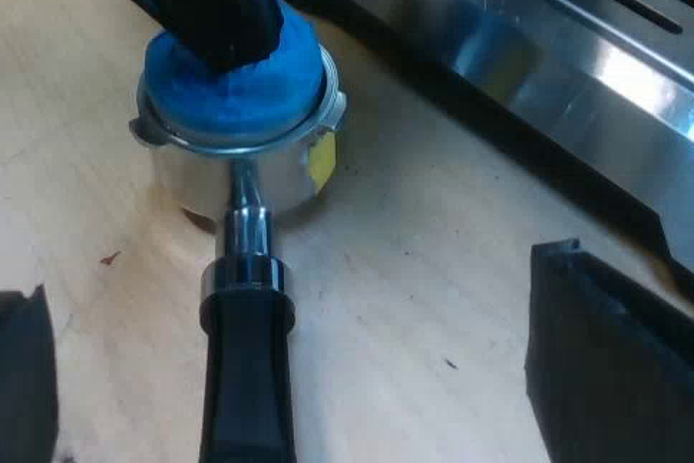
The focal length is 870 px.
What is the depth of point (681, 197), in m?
0.239
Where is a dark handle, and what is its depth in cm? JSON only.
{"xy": [245, 323], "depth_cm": 22.6}
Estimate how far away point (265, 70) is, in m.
0.234
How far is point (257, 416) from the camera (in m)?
0.209
